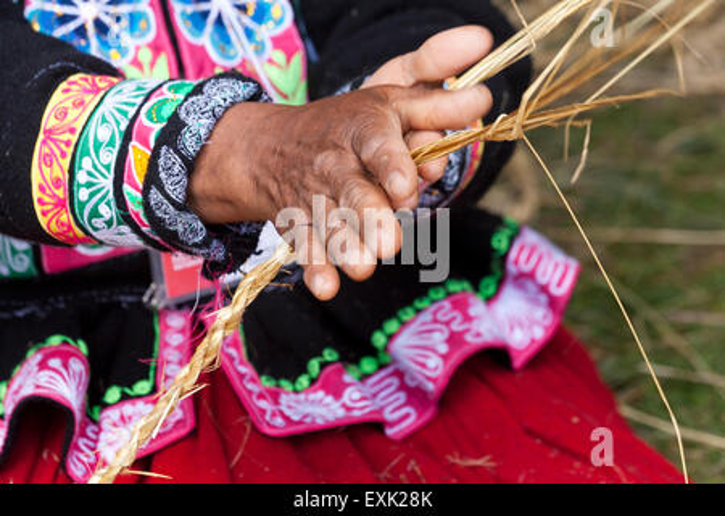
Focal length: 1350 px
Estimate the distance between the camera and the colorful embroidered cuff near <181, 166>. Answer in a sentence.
It's about 75.1 cm away.
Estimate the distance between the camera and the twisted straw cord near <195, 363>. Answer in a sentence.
It's about 75.0 cm away.
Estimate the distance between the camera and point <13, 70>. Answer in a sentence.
It's about 82.3 cm away.
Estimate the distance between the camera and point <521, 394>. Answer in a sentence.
It's about 100.4 cm away.
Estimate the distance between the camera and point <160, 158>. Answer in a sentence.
It's about 75.6 cm away.
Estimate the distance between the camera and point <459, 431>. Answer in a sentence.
It's about 97.2 cm away.
